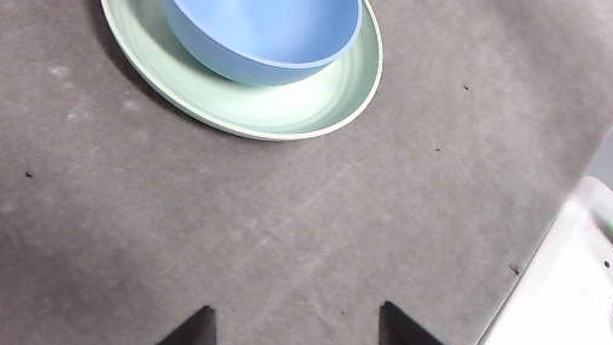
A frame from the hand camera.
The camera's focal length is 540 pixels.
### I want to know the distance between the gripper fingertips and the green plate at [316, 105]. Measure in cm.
28 cm in a straight line.

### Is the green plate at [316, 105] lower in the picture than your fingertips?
No.

